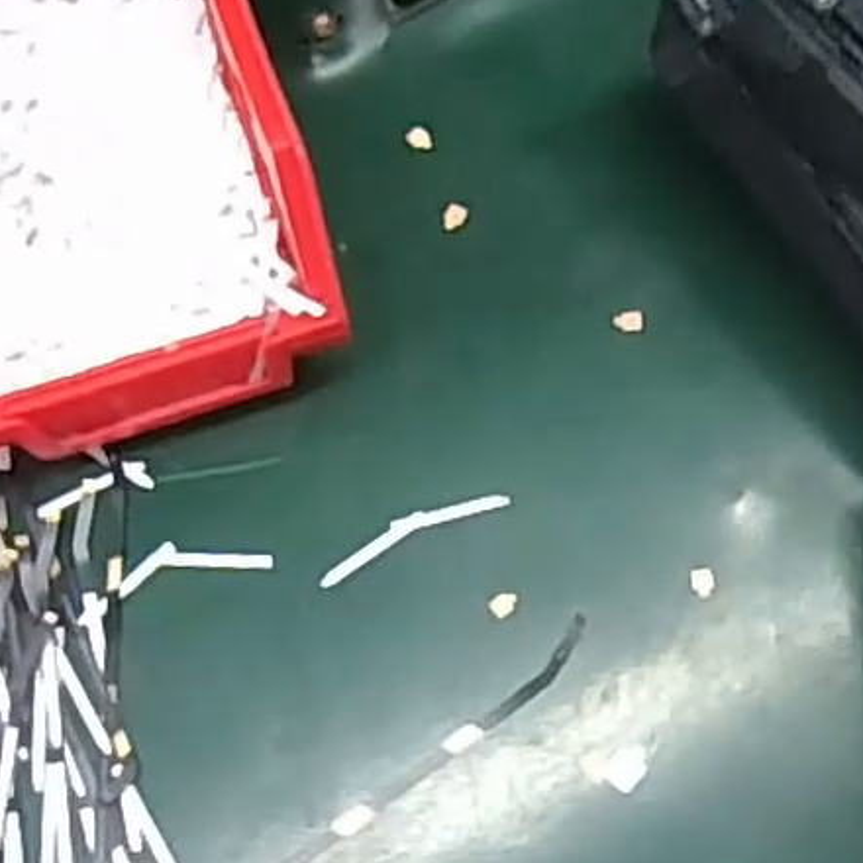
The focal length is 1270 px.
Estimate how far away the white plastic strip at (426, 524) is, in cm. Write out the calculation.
Edges: (319, 582), (506, 495)
Real span ≈ 5.4 cm
Span in the image = √((506 − 319)² + (582 − 495)²) = 206 px
Distance = focal length × real span / span in the image = 1270 × 5.4 / 206 = 33.3 cm
